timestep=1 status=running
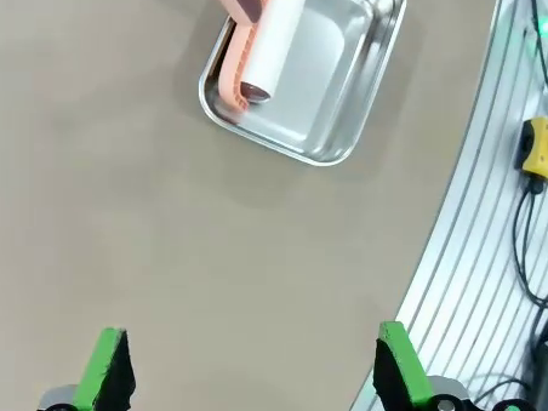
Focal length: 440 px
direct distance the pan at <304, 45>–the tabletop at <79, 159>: 8.7 in.
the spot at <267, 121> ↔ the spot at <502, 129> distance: 15.9 in.
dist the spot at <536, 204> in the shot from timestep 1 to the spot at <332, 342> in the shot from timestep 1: 16.8 in.
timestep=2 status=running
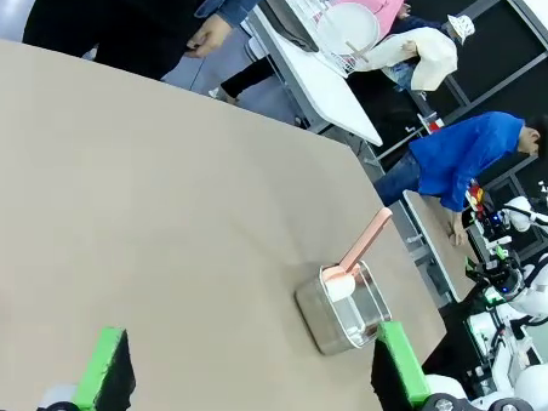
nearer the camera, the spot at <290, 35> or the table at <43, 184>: The table at <43, 184>.
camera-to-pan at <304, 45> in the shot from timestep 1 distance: 14.9 in.
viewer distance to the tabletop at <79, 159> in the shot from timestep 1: 13.7 in.
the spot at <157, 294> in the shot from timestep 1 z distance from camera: 14.4 in.
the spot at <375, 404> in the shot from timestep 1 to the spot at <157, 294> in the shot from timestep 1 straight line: 14.5 in.
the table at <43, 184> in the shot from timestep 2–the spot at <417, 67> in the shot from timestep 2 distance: 130.2 in.
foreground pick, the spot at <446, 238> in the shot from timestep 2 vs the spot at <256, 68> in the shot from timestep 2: The spot at <446, 238> in the shot from timestep 2.
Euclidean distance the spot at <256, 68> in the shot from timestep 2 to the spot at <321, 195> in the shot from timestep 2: 84.7 in.
